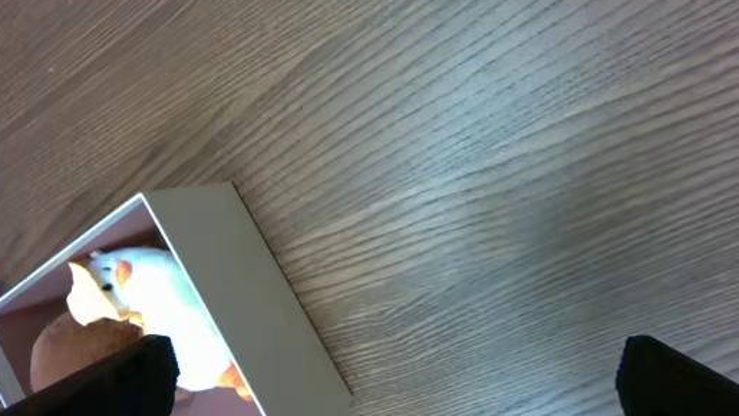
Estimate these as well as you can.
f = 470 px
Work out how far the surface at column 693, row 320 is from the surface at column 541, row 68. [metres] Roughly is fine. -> 0.18 metres
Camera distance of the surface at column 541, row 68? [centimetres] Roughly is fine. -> 29 centimetres
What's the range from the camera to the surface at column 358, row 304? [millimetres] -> 348 millimetres
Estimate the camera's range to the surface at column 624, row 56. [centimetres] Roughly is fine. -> 27 centimetres
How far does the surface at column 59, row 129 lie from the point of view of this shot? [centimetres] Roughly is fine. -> 42 centimetres
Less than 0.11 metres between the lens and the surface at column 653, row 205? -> No
